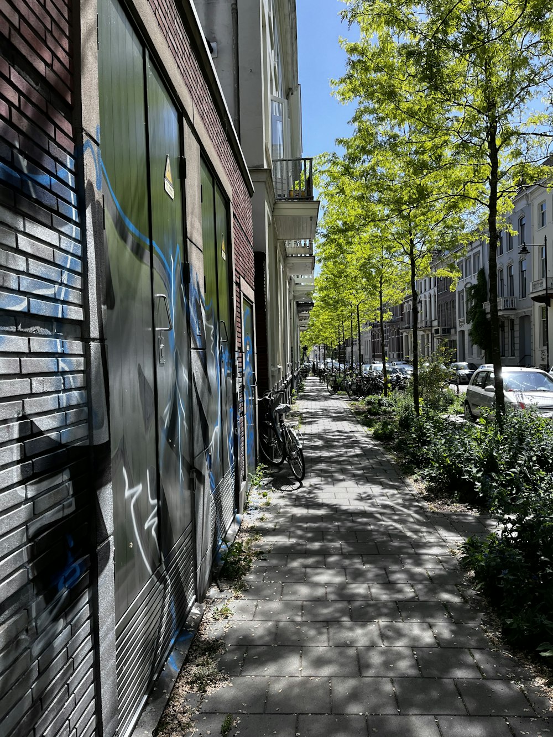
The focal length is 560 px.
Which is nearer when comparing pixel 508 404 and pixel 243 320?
pixel 243 320

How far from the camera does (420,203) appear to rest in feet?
32.4

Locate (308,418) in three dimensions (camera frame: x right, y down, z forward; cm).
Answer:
(99, 154, 1725)

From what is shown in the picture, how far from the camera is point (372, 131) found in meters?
11.2

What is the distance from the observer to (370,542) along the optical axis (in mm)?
5676

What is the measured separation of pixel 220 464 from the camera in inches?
216

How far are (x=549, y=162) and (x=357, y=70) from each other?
75.8 ft

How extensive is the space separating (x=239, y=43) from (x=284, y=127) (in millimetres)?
6529

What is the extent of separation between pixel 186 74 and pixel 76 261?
2.82 m

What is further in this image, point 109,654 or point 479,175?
point 479,175

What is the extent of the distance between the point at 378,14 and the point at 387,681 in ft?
27.6

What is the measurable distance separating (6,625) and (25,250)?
1055 millimetres

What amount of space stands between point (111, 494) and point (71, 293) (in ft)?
2.75

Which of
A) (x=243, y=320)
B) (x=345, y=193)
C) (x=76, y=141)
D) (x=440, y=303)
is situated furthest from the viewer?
(x=440, y=303)

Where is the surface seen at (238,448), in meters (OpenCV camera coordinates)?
(-0.46, 0.96, 6.81)

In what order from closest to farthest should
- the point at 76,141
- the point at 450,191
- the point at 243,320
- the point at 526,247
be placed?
the point at 76,141 → the point at 243,320 → the point at 450,191 → the point at 526,247

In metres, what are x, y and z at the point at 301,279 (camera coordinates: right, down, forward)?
(1.44, -5.11, 32.41)

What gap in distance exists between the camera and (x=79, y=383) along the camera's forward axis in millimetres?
2068

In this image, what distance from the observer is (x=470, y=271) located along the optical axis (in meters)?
50.9

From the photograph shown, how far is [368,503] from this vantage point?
7168mm

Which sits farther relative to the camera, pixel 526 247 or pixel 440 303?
pixel 440 303

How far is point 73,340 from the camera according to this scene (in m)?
2.03

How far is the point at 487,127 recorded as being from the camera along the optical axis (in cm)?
783
